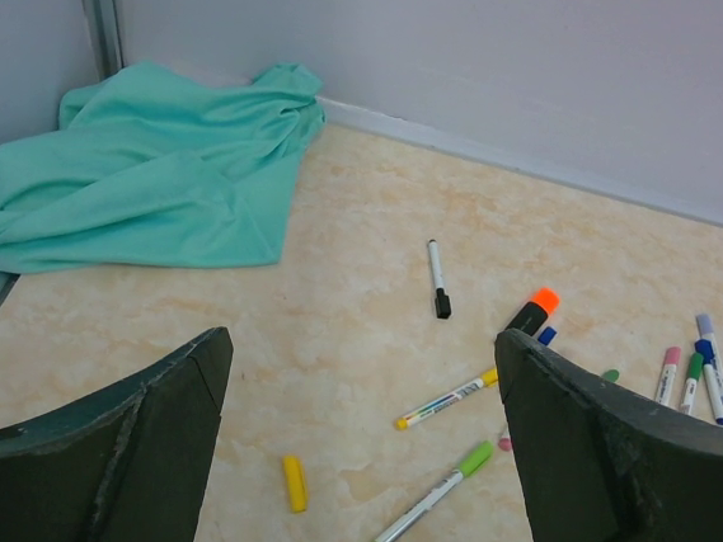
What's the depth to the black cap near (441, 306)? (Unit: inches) 20.3in
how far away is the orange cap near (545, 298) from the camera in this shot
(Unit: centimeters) 55.3cm
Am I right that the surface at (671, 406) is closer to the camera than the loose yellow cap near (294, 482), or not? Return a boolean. false
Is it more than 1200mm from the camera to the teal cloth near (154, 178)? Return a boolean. false
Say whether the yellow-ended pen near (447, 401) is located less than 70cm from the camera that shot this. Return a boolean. true
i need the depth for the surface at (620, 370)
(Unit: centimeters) 53.6cm
